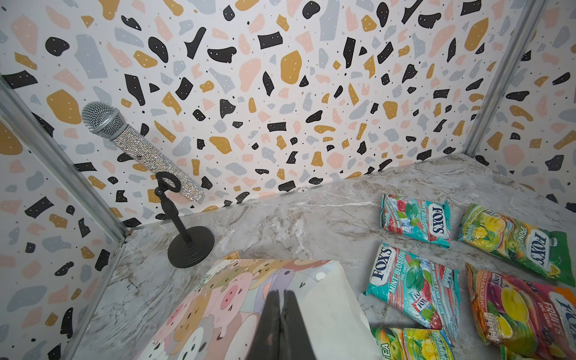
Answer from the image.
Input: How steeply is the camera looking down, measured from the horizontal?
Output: Approximately 35°
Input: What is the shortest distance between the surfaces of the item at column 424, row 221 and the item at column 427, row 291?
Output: Approximately 5.1 cm
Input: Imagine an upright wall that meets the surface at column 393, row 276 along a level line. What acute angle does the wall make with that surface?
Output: Approximately 87°
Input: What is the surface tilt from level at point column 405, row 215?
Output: Approximately 9°
